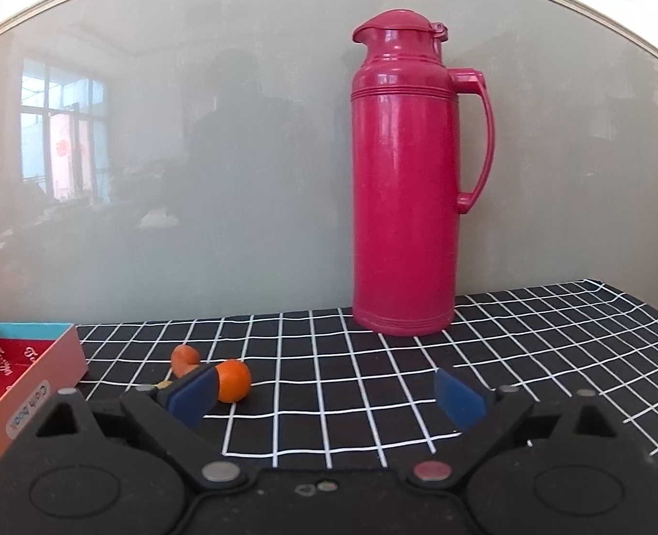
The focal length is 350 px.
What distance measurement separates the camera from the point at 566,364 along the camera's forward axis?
31.7cm

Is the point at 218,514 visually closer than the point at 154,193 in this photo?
Yes

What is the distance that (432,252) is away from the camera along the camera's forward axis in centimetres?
39.0

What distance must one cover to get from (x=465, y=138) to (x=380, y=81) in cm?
19.4

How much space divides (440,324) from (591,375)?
0.633 feet

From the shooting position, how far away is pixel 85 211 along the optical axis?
17.35 inches

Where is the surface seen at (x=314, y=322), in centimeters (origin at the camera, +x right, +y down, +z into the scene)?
(-1.8, 6.9, 44.8)

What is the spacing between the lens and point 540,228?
0.525m

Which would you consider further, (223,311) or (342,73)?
(223,311)

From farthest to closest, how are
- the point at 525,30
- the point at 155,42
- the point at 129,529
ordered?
the point at 525,30 > the point at 155,42 > the point at 129,529

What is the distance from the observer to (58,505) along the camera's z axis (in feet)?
0.116

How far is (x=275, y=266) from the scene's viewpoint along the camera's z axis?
49.5cm

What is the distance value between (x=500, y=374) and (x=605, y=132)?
0.538 meters

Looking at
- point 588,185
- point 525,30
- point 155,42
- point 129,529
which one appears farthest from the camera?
point 588,185

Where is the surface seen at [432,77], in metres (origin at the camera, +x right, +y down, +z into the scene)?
(0.111, -0.205, 0.335)

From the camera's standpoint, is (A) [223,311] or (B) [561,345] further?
(A) [223,311]

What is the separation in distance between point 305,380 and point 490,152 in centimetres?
31.1

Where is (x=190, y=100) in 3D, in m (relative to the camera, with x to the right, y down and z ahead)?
(-0.186, -0.227, 0.422)

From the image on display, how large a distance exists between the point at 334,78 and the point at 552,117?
0.368 metres

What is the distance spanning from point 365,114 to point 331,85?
107 mm

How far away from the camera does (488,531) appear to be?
3.8 cm

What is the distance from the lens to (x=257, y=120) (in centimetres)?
44.1

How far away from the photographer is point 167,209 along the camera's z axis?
1.501ft
